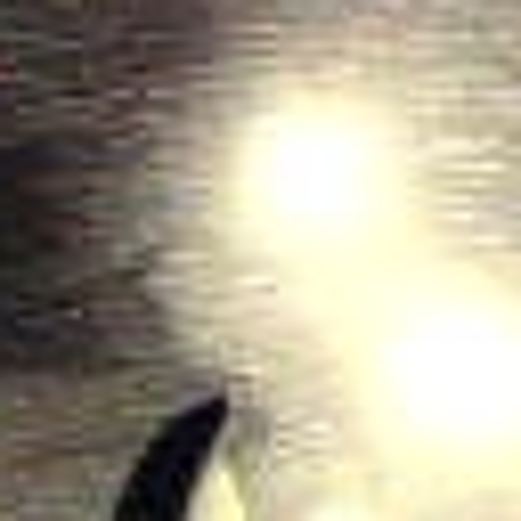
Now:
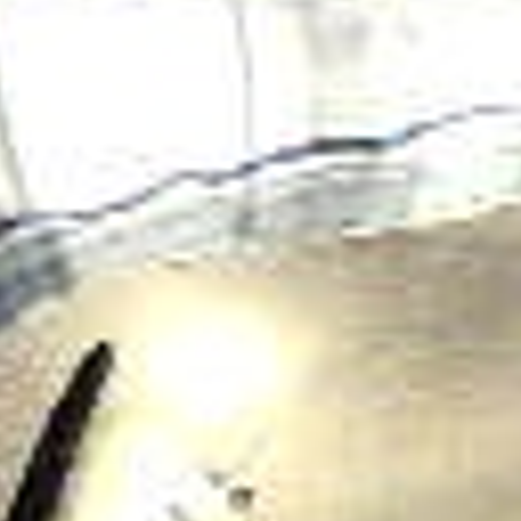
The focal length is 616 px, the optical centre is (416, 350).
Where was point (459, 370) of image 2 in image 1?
out of view
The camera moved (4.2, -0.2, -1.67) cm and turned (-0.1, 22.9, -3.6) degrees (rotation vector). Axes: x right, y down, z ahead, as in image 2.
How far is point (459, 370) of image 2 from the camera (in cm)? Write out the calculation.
In image 1: out of view, so can't triangulate
Estimated depth ≈ 19.5 cm
